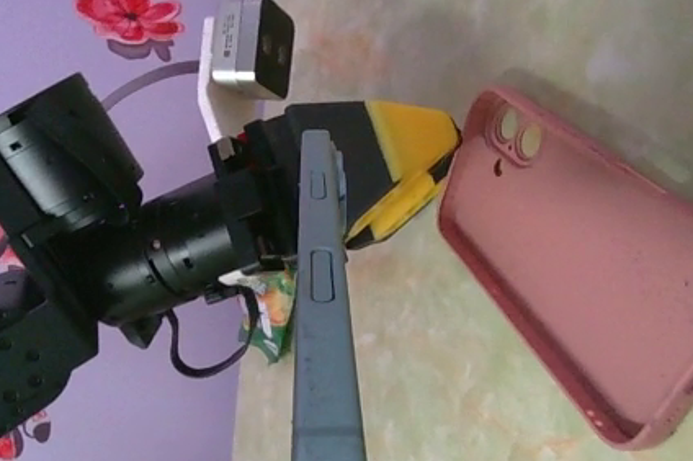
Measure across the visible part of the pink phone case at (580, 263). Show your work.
Real size ~ 7.4 cm
Endpoints: (529, 344), (639, 174)
Apparent size = sqrt((639 - 529)**2 + (344 - 174)**2) = 202 px
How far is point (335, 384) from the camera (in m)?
0.081
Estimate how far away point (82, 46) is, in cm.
71.1
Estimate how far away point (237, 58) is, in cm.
28.8
